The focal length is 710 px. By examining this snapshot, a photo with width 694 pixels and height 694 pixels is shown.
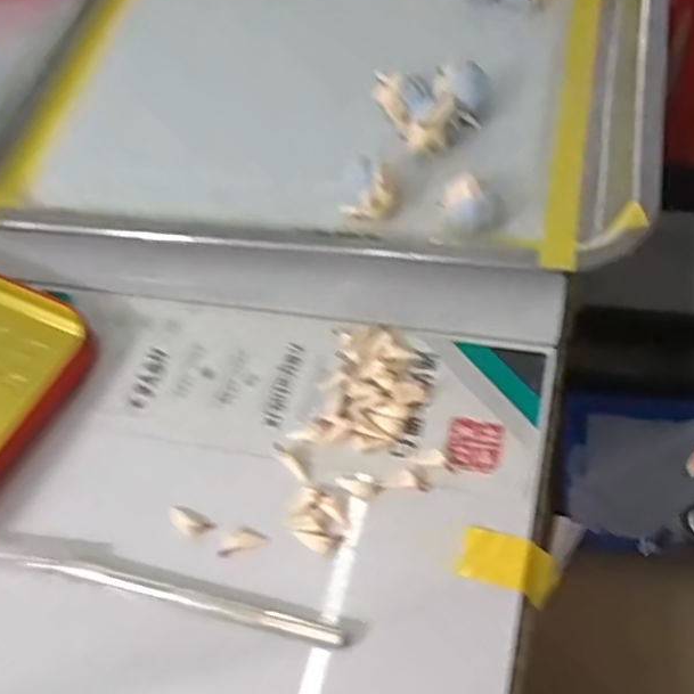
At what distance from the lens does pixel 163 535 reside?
283 mm

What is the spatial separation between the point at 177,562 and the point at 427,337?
0.469 feet

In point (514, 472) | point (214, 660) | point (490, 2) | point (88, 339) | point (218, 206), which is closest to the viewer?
point (214, 660)

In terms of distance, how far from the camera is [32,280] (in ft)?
1.206

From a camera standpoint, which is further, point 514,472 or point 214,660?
point 514,472

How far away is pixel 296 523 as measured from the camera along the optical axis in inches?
10.96

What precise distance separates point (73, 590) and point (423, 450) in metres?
0.148

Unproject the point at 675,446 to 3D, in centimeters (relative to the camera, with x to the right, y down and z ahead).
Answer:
(49.2, 14.9, 103.4)

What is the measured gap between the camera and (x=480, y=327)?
0.319 meters

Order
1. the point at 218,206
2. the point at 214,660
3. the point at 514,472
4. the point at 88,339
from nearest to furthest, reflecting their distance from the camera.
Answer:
the point at 214,660
the point at 514,472
the point at 88,339
the point at 218,206

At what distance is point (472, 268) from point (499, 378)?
54 mm

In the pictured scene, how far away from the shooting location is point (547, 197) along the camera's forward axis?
1.161 feet

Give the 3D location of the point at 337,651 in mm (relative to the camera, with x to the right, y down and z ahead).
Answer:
(-3, 110, 246)

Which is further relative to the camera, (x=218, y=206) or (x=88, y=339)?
(x=218, y=206)

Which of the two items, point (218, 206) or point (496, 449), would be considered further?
point (218, 206)

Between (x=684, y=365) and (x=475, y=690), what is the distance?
922 mm

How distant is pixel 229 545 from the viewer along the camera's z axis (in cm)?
27.7

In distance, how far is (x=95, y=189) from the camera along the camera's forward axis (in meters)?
0.410

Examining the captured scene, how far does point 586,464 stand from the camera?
1.054 m

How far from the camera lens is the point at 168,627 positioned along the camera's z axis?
25.9cm

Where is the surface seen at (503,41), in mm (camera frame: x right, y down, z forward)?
(87, -165, 421)

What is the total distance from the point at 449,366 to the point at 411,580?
9.8 centimetres
